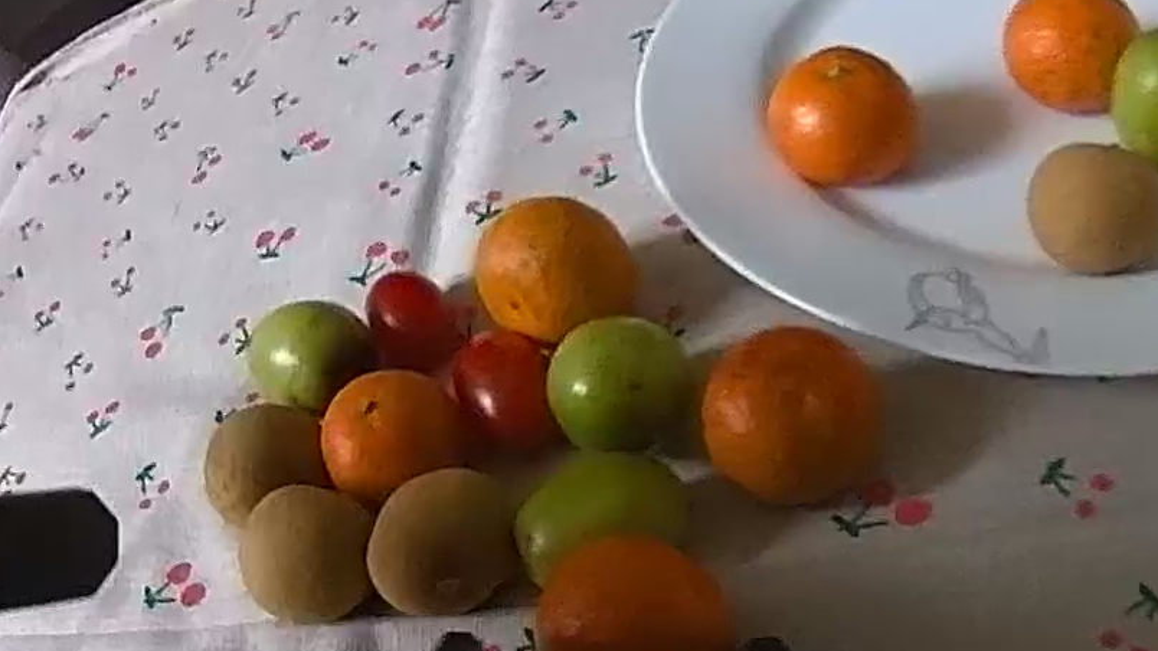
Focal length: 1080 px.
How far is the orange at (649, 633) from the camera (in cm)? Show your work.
Physical span ≈ 2.9 cm
Edge pixels: (537, 633), (732, 633)
Span in the image = 732 - 537 = 195 px
Depth = focal length × physical span / span in the image = 1080 × 2.9 / 195 = 16.1 cm
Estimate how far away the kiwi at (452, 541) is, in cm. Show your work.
Physical span ≈ 2.7 cm
Edge pixels: (368, 552), (512, 534)
Span in the image = √((512 - 368)² + (552 - 534)²) = 145 px
Depth = focal length × physical span / span in the image = 1080 × 2.7 / 145 = 20.1 cm
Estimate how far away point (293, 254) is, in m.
0.29
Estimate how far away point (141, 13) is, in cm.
43.2
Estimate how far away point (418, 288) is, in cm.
24.2
